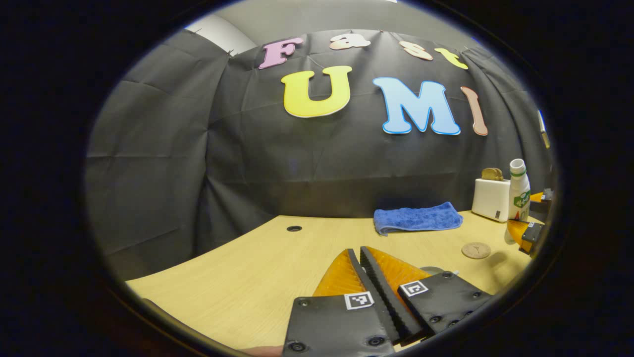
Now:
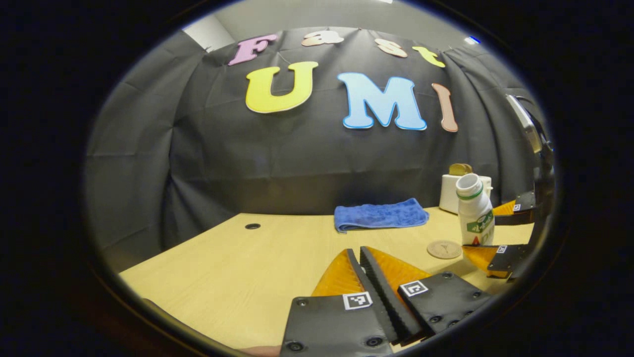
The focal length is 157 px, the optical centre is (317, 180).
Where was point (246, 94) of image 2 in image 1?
[284, 98]
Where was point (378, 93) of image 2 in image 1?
[413, 98]
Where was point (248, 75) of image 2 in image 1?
[283, 79]
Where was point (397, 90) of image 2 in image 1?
[430, 94]
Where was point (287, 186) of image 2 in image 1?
[328, 190]
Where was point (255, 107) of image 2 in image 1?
[295, 112]
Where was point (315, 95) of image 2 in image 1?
[353, 100]
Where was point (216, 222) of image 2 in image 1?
[255, 225]
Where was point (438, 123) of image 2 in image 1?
[470, 127]
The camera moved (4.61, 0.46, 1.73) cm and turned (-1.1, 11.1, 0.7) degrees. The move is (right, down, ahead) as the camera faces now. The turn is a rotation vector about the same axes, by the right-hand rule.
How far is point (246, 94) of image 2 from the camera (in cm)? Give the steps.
In image 1: (284, 98)
Lens distortion: too large to triangulate
Depth ≈ 59.3 cm
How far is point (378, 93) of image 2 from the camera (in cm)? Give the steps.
In image 1: (413, 98)
Lens distortion: too large to triangulate
Depth ≈ 55.4 cm
